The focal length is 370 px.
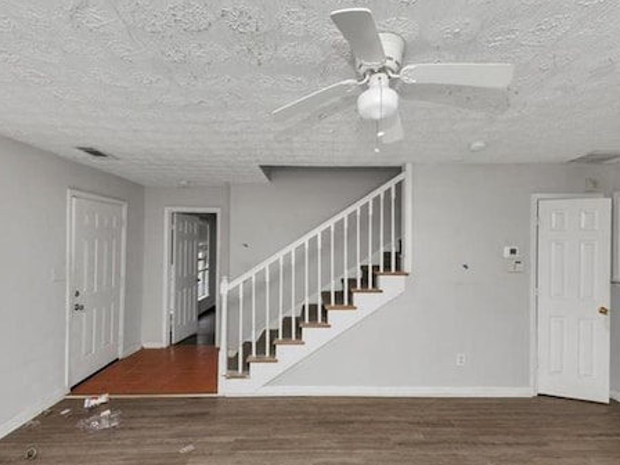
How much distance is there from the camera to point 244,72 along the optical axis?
171 cm

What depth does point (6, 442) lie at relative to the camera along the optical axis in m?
2.76

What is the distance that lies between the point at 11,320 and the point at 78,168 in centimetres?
156

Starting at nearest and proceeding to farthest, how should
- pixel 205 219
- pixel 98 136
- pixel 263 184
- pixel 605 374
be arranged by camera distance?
pixel 98 136 → pixel 605 374 → pixel 263 184 → pixel 205 219

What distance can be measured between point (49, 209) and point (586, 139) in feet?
14.8

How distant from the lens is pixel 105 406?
3.38 metres

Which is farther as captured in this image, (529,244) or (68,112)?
(529,244)

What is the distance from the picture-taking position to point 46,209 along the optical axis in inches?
130

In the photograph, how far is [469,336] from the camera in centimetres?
358

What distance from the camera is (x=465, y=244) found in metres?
3.62

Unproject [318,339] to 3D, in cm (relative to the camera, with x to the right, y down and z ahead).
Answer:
(9, 106, 358)

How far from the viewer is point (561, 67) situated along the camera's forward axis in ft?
5.30

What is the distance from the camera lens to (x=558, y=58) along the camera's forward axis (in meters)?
1.54

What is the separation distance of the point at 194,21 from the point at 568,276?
12.5 feet

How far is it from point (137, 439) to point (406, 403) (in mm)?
2303

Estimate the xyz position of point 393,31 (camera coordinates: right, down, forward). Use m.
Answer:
(0.31, -0.74, 1.35)

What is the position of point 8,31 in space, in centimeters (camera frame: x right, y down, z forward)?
(-112, -75, 141)

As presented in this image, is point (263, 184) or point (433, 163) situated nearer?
point (433, 163)

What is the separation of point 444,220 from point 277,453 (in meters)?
2.55

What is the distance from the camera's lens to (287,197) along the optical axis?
466 centimetres

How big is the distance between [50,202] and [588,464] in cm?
472

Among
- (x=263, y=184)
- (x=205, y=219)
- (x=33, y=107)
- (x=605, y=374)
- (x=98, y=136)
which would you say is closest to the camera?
(x=33, y=107)

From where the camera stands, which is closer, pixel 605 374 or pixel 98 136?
pixel 98 136
